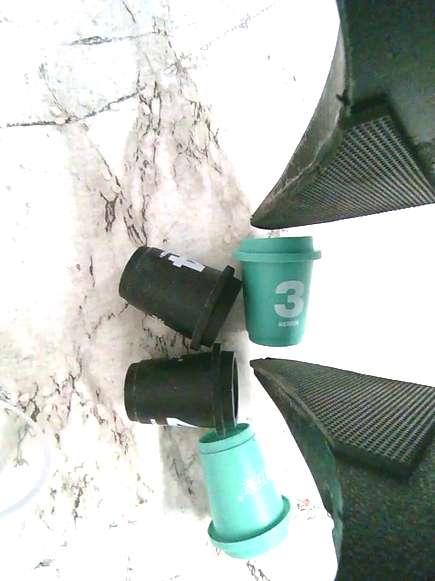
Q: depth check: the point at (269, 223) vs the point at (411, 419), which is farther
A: point at (269, 223)
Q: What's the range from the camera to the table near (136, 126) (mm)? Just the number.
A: 160
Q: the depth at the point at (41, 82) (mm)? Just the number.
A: 155
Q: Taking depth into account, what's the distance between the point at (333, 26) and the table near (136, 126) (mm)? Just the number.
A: 107
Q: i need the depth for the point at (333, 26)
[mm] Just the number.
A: 170
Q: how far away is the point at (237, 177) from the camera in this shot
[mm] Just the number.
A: 165
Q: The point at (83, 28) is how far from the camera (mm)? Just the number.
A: 157
